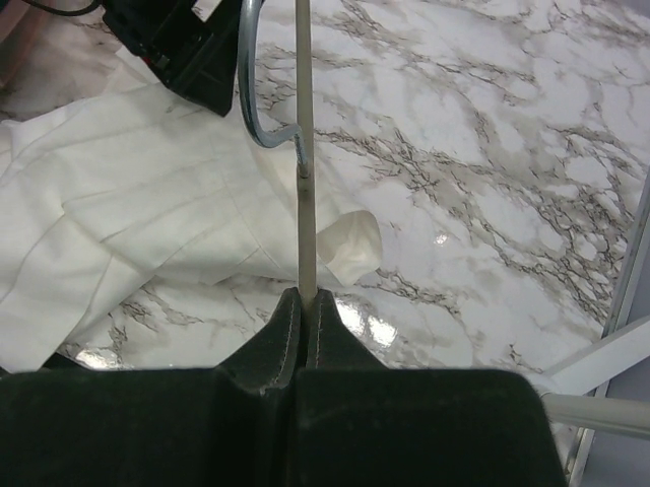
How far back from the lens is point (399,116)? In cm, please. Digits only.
45.4

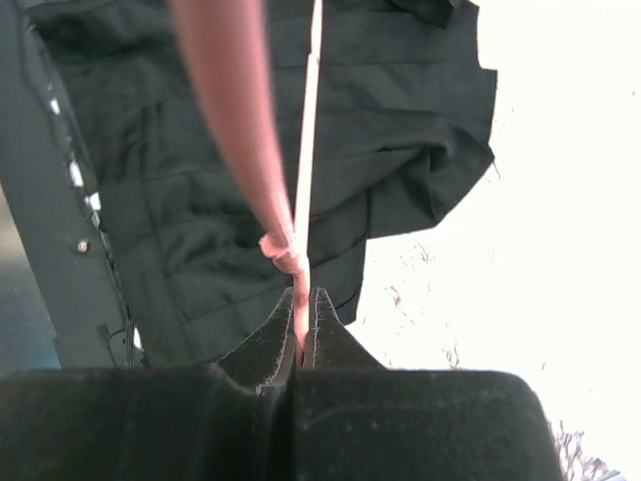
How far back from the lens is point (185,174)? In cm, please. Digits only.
31.8

